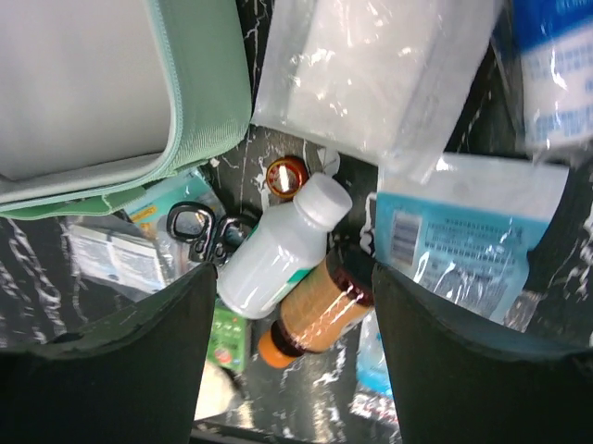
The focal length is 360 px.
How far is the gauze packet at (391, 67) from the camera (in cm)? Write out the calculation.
True size ≈ 11.1 cm
Endpoints: (271, 25), (467, 94)
Apparent size = √((467 − 271)² + (94 − 25)²) = 208 px
Depth = focal length × true size ÷ apparent size = 360 × 11.1 ÷ 208 = 19.2 cm
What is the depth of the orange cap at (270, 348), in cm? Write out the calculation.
True size ≈ 2.6 cm
Endpoints: (260, 338), (286, 366)
Apparent size = √((286 − 260)² + (366 − 338)²) = 38 px
Depth = focal length × true size ÷ apparent size = 360 × 2.6 ÷ 38 = 24.6 cm
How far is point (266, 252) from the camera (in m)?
0.216
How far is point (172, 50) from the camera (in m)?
0.145
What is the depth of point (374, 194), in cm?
22.3
